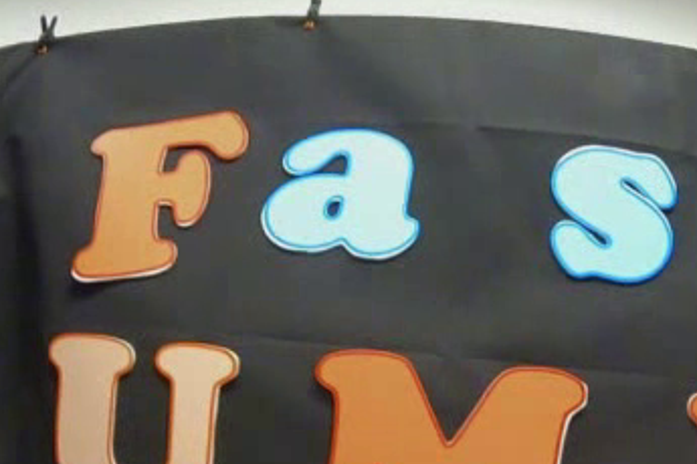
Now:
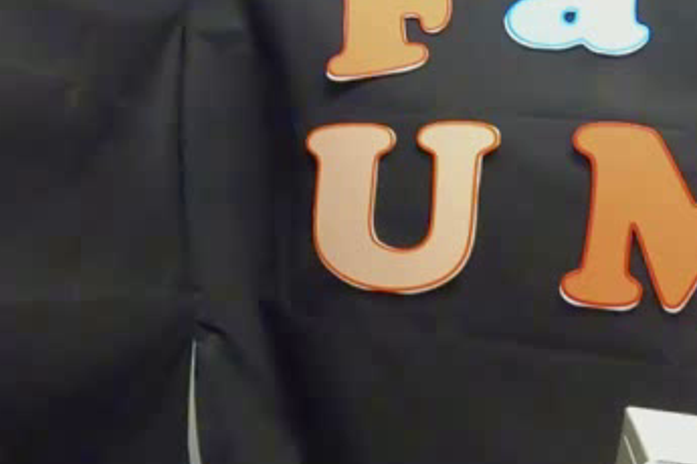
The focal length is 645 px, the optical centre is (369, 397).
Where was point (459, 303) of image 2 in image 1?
out of view
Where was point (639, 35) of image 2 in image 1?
[406, 232]
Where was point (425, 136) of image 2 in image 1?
[163, 358]
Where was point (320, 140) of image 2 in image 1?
[62, 350]
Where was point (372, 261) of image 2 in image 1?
out of view
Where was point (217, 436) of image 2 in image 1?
out of view
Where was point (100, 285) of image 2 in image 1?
out of view
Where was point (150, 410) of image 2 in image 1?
out of view
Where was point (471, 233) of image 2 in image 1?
out of view
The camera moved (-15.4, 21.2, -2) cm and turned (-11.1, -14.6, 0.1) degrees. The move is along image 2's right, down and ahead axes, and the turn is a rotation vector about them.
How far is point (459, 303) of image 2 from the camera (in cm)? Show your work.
Same point in image 1: out of view, so can't triangulate
Estimated depth ≈ 96.2 cm
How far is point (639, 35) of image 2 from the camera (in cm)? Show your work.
Same point in image 1: (406, 232)
Lens distortion: too large to triangulate
Estimated depth ≈ 80.0 cm
